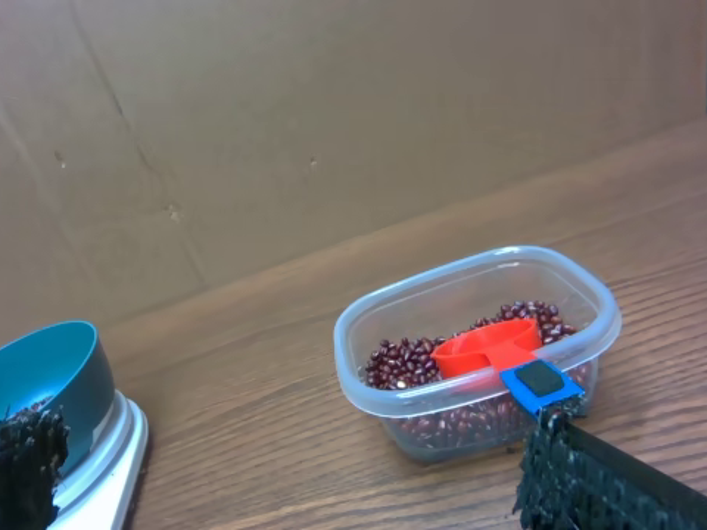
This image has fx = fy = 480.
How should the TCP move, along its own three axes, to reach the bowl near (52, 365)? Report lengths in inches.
9.1 inches left, then 7.8 inches down, then 11.3 inches forward
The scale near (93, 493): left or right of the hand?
left
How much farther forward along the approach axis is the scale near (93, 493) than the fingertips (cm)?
about 16.8 centimetres
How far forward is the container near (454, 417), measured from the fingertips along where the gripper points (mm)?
about 127 millimetres
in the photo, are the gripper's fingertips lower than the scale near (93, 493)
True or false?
false
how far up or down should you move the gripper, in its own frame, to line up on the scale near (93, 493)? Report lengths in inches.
8.7 inches down
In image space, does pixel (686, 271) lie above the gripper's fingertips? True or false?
true
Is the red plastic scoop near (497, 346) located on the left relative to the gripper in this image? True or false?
false
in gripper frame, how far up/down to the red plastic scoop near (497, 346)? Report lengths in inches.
3.2 inches down
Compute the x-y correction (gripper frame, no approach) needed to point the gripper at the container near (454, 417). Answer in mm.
83 millimetres right, then 110 millimetres down
